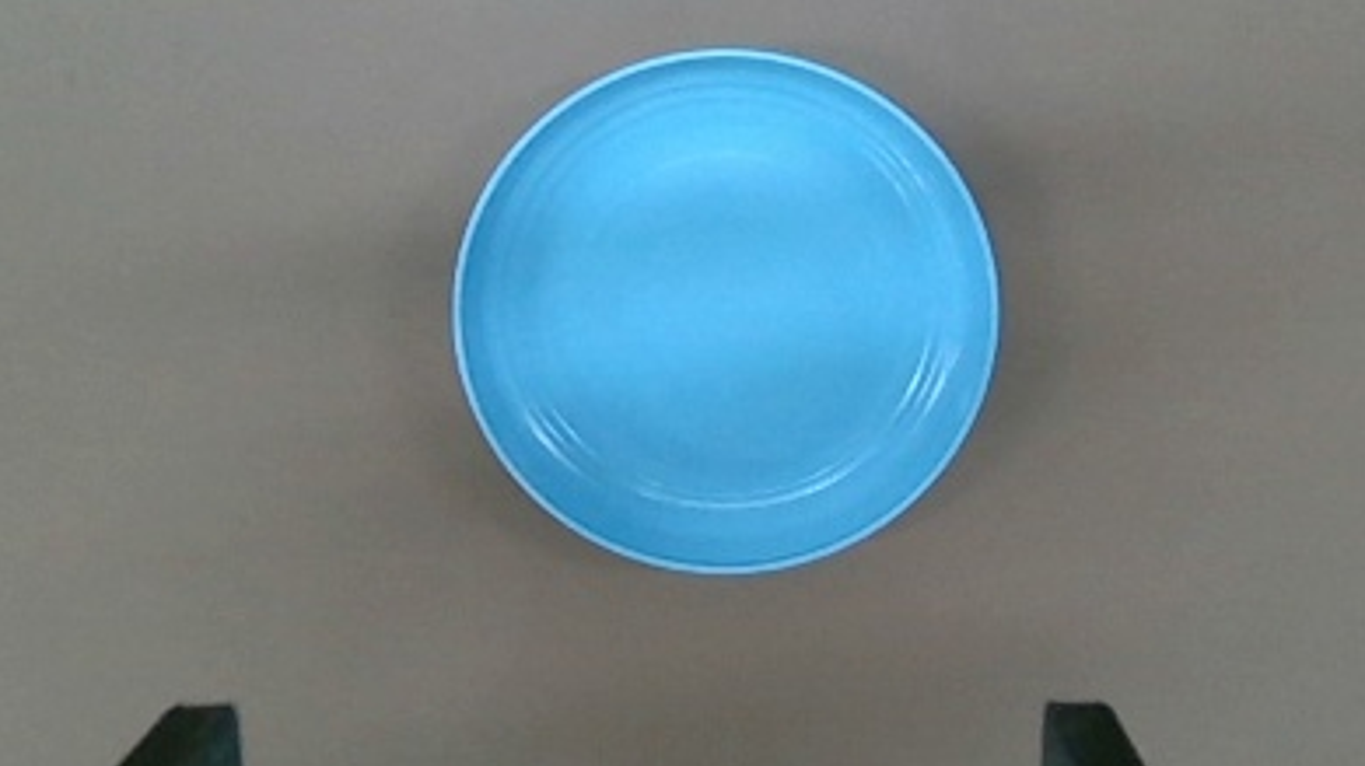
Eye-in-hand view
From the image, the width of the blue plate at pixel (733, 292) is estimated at 19.6 centimetres.
